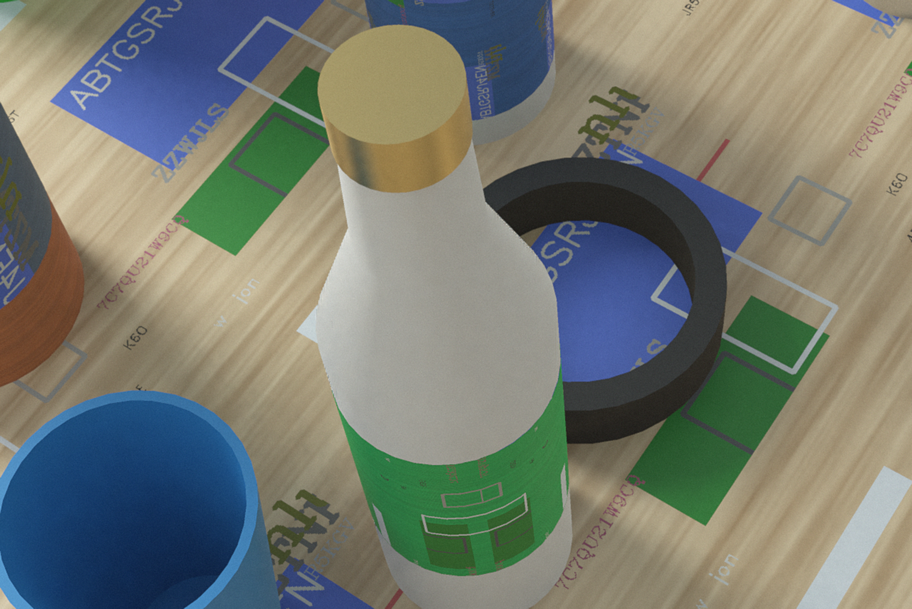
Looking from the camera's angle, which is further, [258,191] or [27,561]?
[258,191]

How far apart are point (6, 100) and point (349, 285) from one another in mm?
300

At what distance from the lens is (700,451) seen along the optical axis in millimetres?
552

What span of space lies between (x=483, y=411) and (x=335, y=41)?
275 millimetres

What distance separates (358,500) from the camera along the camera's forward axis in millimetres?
553

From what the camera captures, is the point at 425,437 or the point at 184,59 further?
the point at 184,59

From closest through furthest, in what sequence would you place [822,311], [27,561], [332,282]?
[332,282], [27,561], [822,311]

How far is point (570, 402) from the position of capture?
53.7 cm

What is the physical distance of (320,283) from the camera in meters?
0.596

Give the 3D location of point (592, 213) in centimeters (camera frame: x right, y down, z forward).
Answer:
(4.7, -3.1, 59.5)

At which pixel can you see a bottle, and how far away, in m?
(439, 337), 0.393 m

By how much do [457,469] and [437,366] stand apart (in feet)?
0.143

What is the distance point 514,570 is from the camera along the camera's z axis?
0.499m

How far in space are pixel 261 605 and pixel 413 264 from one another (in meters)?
0.140

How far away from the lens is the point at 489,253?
390 mm

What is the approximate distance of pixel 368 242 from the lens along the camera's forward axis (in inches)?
14.74

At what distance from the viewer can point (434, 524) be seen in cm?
46.4

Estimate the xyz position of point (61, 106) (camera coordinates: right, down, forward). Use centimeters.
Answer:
(-14.8, -7.4, 64.5)
